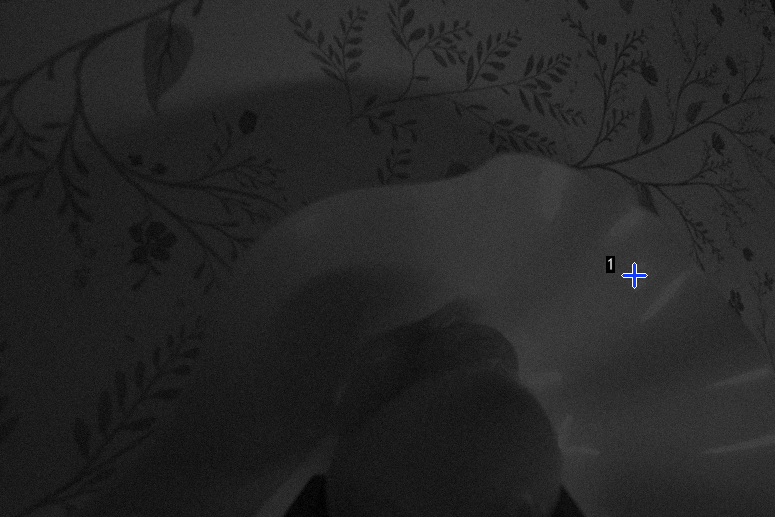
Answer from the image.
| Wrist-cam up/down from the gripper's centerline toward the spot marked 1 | up |
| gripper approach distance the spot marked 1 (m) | 0.07 |
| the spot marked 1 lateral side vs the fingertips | right |
